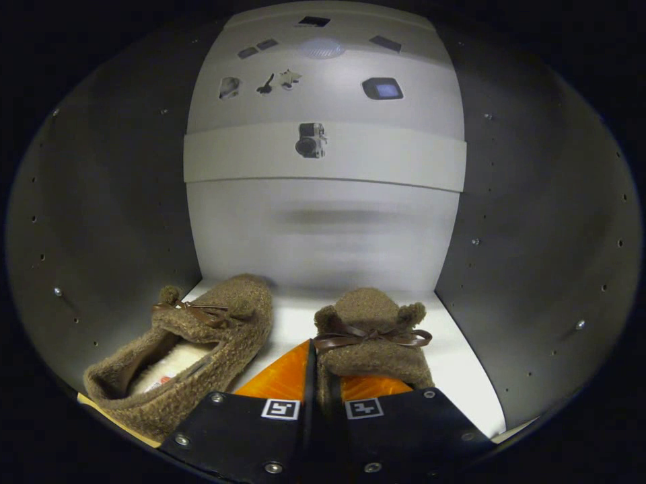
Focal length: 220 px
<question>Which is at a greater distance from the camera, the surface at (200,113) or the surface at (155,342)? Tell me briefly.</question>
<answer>the surface at (200,113)</answer>
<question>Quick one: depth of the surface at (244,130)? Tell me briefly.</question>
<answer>0.201 m, roughly.</answer>
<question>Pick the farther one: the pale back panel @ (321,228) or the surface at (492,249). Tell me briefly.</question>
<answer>The pale back panel @ (321,228) sits farther back.</answer>
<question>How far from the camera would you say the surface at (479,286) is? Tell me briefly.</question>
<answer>Maybe 0.174 m.</answer>
